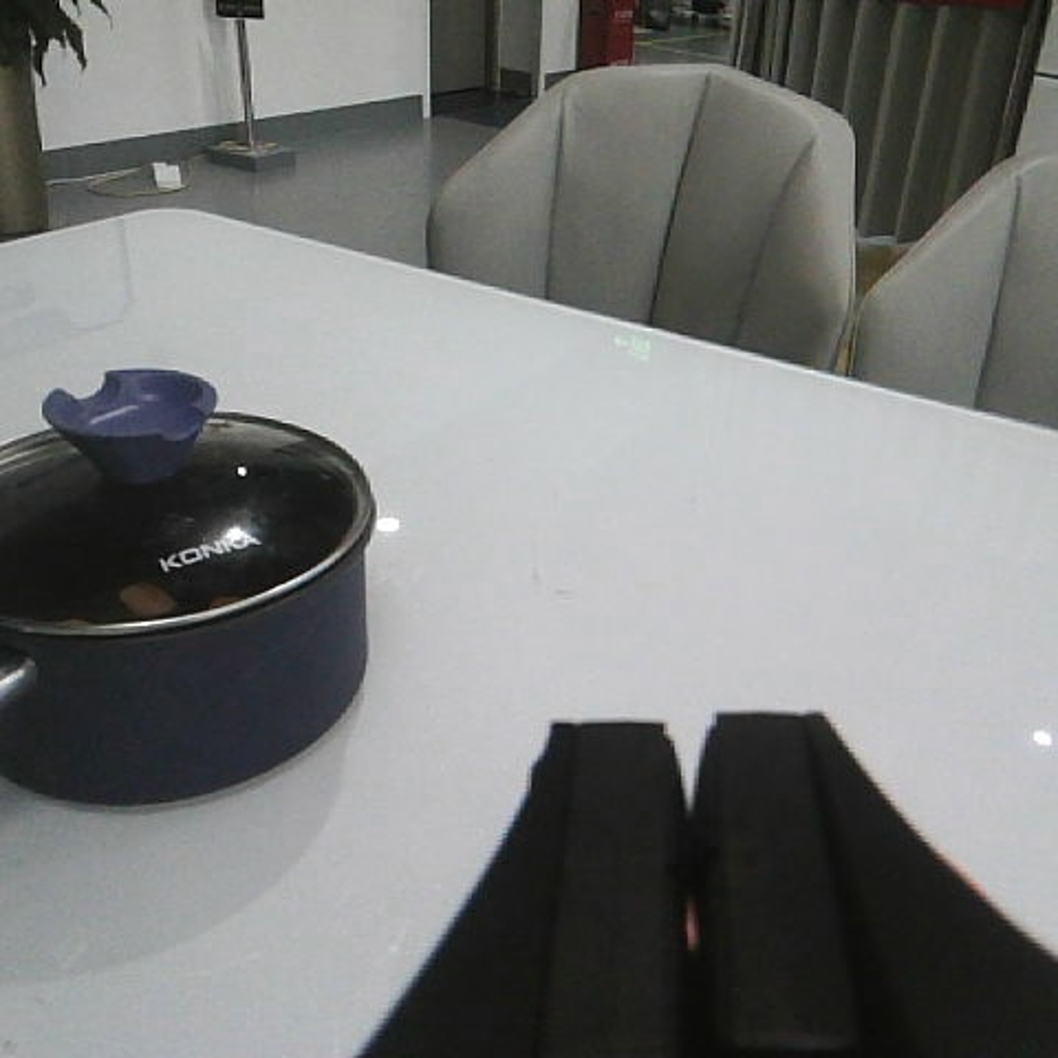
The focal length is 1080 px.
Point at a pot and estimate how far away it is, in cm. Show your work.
Location: (168, 571)
Endpoints: (169, 371), (169, 801)
Apparent span = 801 − 371 = 430 px
Real span ≈ 16.7 cm
Depth = focal length × real span / apparent span = 1080 × 16.7 / 430 = 41.9 cm
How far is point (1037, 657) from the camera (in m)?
0.557
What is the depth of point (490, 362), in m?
0.831
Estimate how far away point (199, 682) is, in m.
0.383
